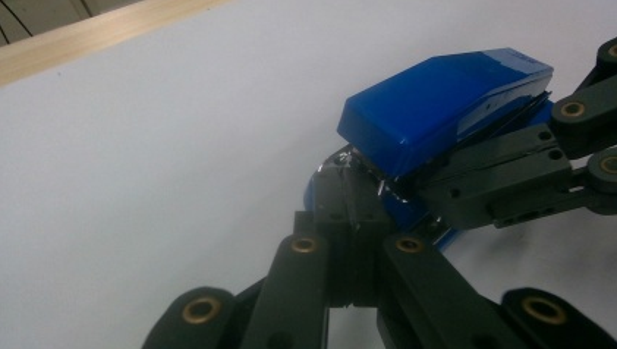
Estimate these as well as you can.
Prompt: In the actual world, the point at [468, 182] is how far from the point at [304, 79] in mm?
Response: 127 mm

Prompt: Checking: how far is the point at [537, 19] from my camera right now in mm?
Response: 230 mm

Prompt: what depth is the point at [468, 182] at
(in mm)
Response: 88 mm

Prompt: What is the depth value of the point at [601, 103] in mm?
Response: 88 mm

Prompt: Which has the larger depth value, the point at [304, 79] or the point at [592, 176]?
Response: The point at [304, 79]

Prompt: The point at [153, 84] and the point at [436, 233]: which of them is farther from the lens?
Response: The point at [153, 84]

